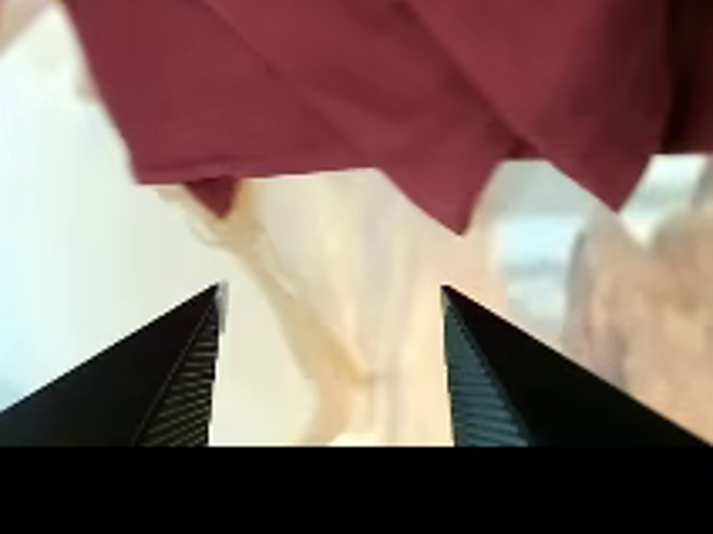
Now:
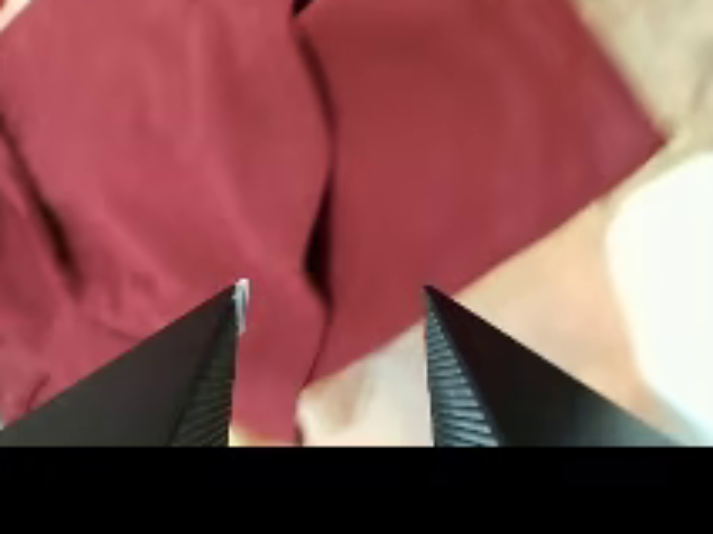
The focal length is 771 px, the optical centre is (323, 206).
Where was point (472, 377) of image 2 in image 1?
on the gripper
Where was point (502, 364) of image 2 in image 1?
on the gripper
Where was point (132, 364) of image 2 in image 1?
on the gripper
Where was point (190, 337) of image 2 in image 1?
on the gripper
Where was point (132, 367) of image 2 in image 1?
on the gripper
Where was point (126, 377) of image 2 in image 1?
on the gripper
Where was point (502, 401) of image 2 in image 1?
on the gripper
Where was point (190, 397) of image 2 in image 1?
on the gripper
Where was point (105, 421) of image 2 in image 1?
on the gripper
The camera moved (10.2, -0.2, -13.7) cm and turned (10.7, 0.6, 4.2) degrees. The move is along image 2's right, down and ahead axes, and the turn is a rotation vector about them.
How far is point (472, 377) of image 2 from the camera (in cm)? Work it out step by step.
In image 1: it moves with the camera, so can't triangulate
Estimated depth ≈ 16.4 cm
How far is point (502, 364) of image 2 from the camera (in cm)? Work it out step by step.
In image 1: it moves with the camera, so can't triangulate
Estimated depth ≈ 15.8 cm
